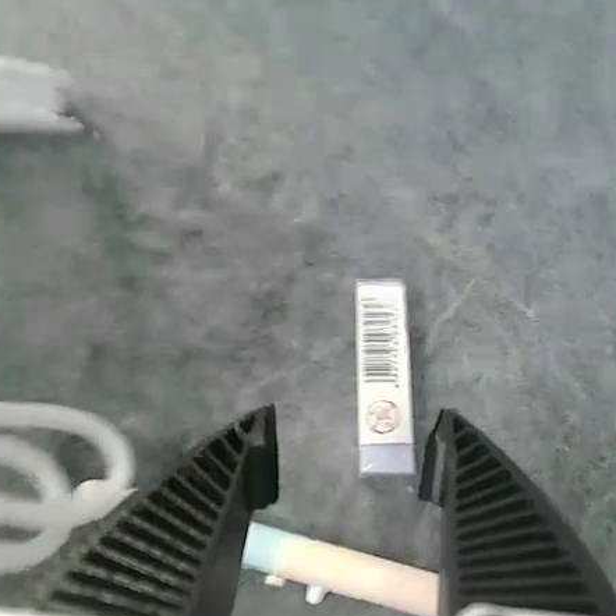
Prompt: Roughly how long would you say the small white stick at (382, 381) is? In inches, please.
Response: 2.5 inches.

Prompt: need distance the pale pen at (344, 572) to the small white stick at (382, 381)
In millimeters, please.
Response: 58 millimeters.

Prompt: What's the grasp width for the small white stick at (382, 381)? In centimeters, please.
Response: 1.7 centimeters.

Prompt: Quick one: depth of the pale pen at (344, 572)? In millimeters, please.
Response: 182 millimeters.

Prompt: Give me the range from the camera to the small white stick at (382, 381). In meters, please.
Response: 0.202 meters.

